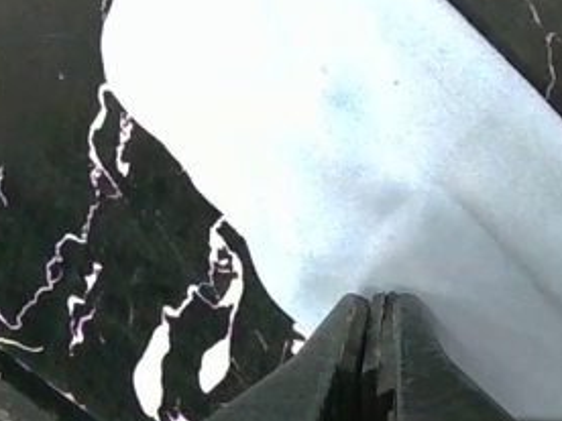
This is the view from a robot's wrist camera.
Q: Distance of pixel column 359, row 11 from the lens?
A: 14cm
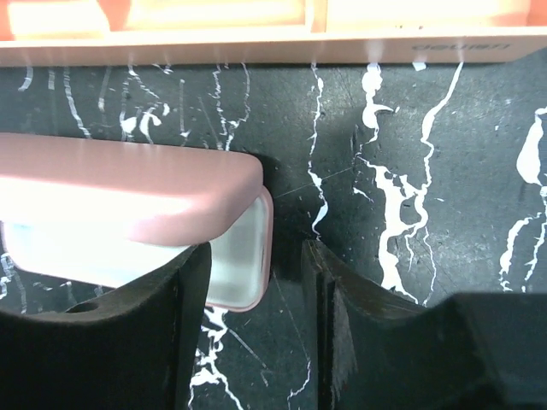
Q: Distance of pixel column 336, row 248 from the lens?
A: 17cm
